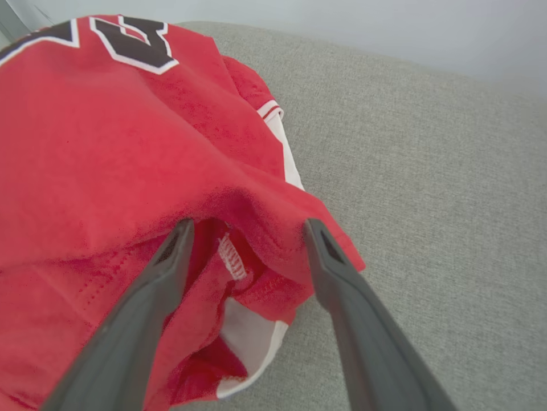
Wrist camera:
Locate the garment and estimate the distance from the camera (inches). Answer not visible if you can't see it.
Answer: (53, 142), 3.6 inches
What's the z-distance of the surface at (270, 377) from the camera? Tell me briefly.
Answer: Somewhere near 5.7 inches.
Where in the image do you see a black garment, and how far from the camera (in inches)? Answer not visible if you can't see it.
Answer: not visible
